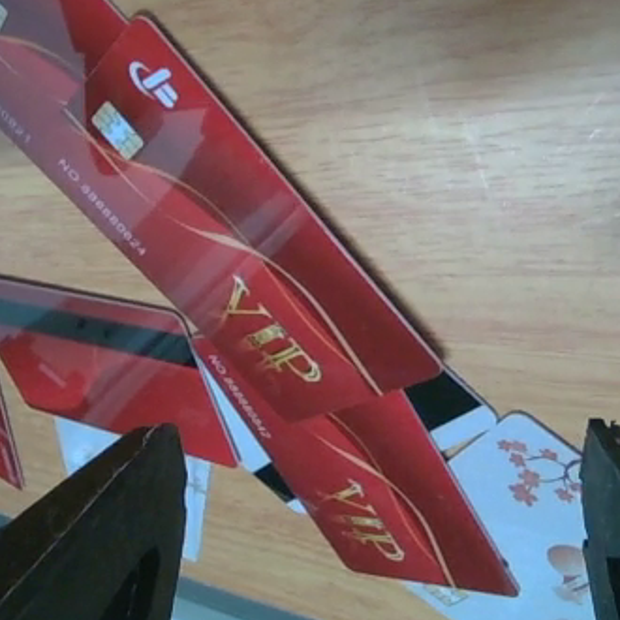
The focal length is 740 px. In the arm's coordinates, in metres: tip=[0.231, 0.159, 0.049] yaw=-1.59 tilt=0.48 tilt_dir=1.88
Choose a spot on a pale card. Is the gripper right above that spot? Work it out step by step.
Pale card: at (519, 472)
Where the gripper would land: (492, 279)
Offset right in the picture ≈ 0.010 m
Offset up in the picture ≈ -0.048 m
Picture right, in the arm's axes = (cos(yaw), sin(yaw)) = (cos(-1.59), sin(-1.59)) = (-0.019, -1.000)
Picture up, in the arm's axes = (-sin(yaw), cos(yaw)) = (1.000, -0.019)
Move = offset right × picture right + offset up × picture up = 0.010 × (-0.019, -1.000) + (-0.048) × (1.000, -0.019) = (-0.048, -0.009) m
New position = tip + move = (0.231, 0.159) + (-0.048, -0.009) = (0.183, 0.150) m
Length of the move = √((-0.048)² + (-0.009)²) = 0.049 m
Lined up (within 0.02 m)? 0.049 ≥ 0.02, so no
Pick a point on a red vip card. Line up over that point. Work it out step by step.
Red vip card: at (106, 363)
Where the gripper would land: (492, 279)
Offset right in the picture ≈ -0.106 m
Offset up in the picture ≈ -0.069 m
Picture right, in the arm's axes = (cos(yaw), sin(yaw)) = (cos(-1.59), sin(-1.59)) = (-0.019, -1.000)
Picture up, in the arm's axes = (-sin(yaw), cos(yaw)) = (1.000, -0.019)
Move = offset right × picture right + offset up × picture up = -0.106 × (-0.019, -1.000) + (-0.069) × (1.000, -0.019) = (-0.067, 0.107) m
New position = tip + move = (0.231, 0.159) + (-0.067, 0.107) = (0.164, 0.266) m
Length of the move = √((-0.067)² + 0.107²) = 0.126 m
Lined up before moving (within 0.02 m)? 0.126 ≥ 0.02, so no
